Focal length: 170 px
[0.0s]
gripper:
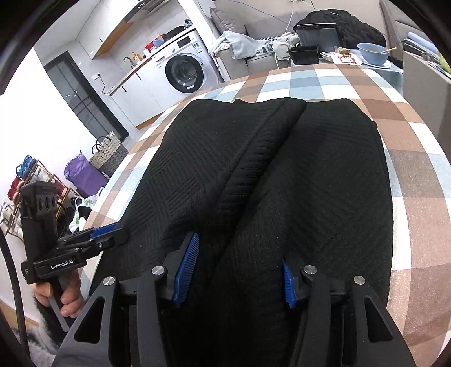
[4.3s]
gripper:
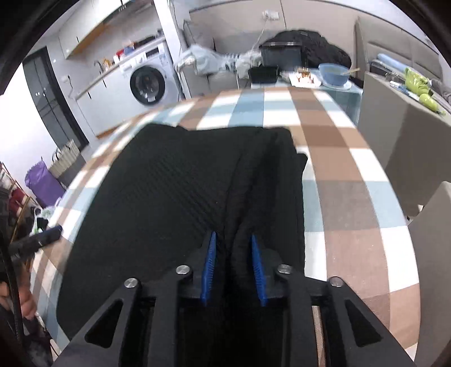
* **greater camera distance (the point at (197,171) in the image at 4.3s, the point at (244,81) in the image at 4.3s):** point at (244,81) in the image at 4.3s
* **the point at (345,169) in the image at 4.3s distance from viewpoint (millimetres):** 192
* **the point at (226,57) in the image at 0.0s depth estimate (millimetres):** 1199
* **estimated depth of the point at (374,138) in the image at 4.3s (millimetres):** 476
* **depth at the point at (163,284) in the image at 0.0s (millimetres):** 66
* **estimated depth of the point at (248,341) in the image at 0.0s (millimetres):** 75
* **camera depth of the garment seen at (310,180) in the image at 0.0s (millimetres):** 136
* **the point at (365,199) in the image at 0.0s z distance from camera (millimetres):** 106
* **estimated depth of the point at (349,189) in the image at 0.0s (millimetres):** 117
